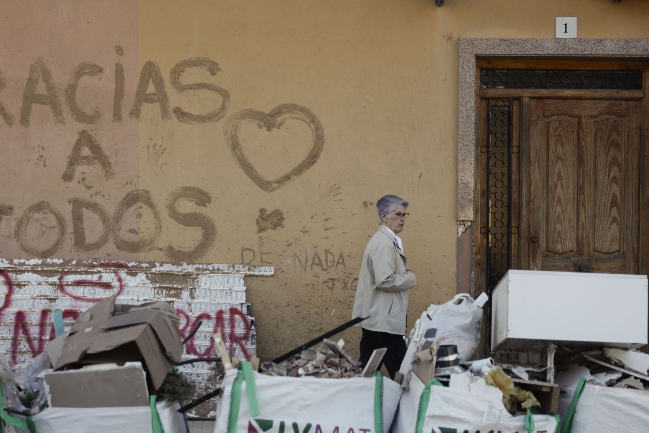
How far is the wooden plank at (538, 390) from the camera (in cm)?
352.7
